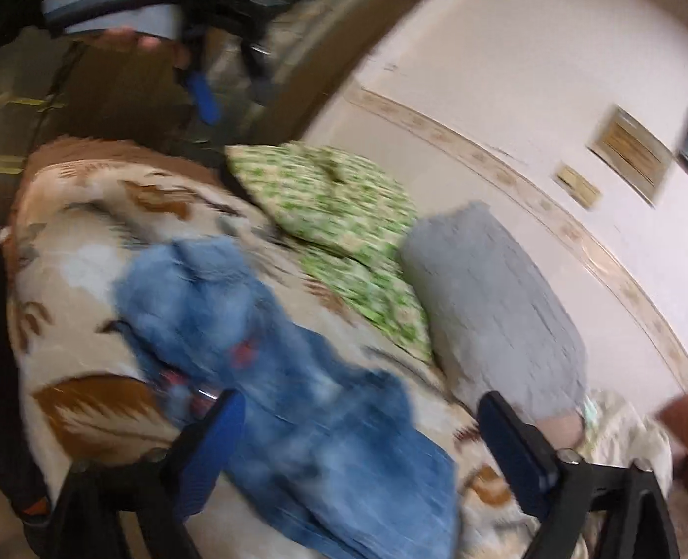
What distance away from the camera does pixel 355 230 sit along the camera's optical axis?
2.135 feet

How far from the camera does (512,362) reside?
0.529 m

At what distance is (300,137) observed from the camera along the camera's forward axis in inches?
50.06

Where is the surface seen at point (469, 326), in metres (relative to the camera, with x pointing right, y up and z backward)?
(0.256, -0.092, -0.575)

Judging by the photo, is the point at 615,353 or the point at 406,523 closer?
the point at 406,523

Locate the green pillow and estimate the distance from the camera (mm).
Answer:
(339, 214), 674 mm

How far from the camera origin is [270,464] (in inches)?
7.51

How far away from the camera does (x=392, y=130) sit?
115.2 cm

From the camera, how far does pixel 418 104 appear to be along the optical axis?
1097 millimetres

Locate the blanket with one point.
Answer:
[73,273]

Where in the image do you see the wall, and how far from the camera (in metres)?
(501, 81), 0.917 metres

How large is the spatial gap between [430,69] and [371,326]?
46.24 inches

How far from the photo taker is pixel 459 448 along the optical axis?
42.3cm

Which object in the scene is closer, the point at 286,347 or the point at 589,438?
the point at 286,347

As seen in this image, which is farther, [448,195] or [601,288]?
[448,195]

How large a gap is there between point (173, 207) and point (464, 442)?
0.630 m

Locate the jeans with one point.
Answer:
[280, 382]

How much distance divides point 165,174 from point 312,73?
86.3cm

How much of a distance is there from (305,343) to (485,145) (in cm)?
104.2

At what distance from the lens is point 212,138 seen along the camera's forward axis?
1020 millimetres

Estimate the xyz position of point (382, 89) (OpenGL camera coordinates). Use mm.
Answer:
(162, 874, -1185)
